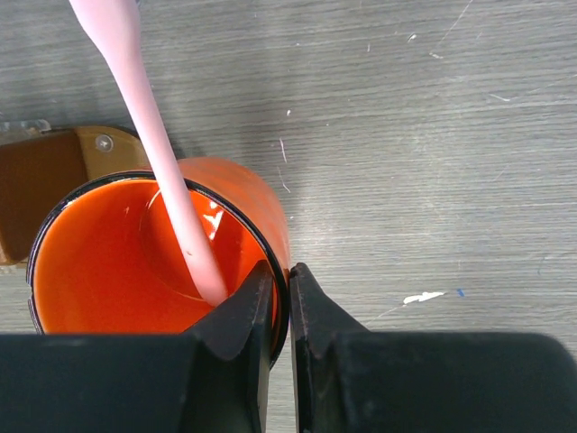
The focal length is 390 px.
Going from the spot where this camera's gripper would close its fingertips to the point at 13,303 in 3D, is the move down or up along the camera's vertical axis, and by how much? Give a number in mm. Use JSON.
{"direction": "down", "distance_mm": 56}

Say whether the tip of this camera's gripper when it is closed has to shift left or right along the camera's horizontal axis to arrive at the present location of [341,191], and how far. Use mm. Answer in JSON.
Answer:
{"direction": "right", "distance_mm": 40}

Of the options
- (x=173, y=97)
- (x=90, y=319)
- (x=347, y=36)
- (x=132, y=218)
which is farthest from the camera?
(x=173, y=97)

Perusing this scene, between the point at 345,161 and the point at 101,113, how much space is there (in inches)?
6.77

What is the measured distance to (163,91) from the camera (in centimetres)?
26.0

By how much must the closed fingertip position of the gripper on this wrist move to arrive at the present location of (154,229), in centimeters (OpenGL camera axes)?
(-5.6, 1.4, -2.2)

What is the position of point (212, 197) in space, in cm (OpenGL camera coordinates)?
(-2.2, 0.6, -11.5)

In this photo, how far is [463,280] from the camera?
28.2 centimetres

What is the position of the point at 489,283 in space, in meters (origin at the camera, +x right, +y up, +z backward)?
(0.146, -0.049, -0.281)

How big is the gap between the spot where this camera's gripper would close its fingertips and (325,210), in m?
0.133

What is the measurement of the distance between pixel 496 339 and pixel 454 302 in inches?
11.05

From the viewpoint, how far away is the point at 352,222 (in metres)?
0.277

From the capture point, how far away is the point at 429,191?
0.864 ft

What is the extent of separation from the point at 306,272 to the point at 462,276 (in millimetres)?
196

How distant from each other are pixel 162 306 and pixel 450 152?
198 millimetres

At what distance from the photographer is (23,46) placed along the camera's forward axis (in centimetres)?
26.0

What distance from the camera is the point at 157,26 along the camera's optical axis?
0.810ft

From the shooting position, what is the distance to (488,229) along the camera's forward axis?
0.268 m

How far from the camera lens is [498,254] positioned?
0.273 metres

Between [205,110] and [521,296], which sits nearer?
[205,110]

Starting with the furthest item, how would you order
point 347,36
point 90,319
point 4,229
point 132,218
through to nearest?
1. point 347,36
2. point 4,229
3. point 132,218
4. point 90,319

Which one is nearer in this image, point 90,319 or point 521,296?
point 90,319

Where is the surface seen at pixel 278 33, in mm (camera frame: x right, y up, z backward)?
(-6, 112, -241)

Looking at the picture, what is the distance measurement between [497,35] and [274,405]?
326 mm

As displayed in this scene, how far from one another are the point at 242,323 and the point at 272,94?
197mm

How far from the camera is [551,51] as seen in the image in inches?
8.96

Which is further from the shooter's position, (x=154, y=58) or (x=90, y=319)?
(x=154, y=58)
